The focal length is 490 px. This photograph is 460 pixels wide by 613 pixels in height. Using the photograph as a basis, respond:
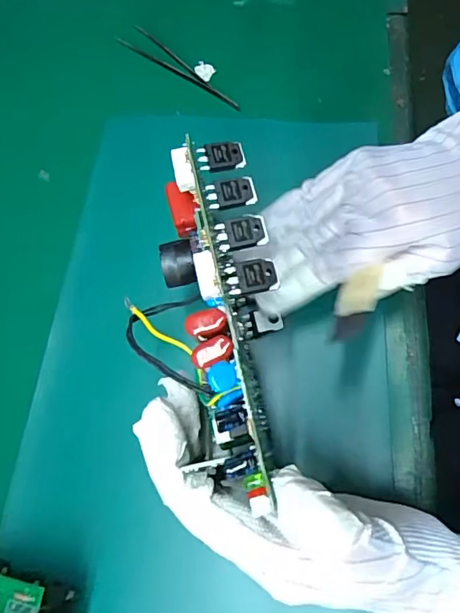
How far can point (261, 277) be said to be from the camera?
228 mm

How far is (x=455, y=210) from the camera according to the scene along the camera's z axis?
0.25 meters

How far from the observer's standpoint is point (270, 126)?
1.211ft

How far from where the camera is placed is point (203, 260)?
0.24 m

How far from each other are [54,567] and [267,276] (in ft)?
0.72

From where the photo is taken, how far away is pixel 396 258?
0.867 ft

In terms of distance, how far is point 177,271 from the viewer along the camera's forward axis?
276 mm

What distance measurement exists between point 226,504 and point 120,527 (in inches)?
5.57

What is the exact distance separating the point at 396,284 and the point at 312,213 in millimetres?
64

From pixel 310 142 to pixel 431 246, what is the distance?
0.16 meters

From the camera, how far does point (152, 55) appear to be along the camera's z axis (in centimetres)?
39.2

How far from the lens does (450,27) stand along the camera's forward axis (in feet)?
3.52

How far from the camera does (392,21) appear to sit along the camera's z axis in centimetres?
37.5

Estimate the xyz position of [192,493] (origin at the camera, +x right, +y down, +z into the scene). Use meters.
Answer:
(-0.013, 0.073, 0.225)

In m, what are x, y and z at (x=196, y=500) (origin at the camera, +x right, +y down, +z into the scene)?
(-0.012, 0.076, 0.225)

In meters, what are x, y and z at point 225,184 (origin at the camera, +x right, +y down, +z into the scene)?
(-0.002, -0.062, 0.238)

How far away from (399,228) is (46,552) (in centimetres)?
27.4
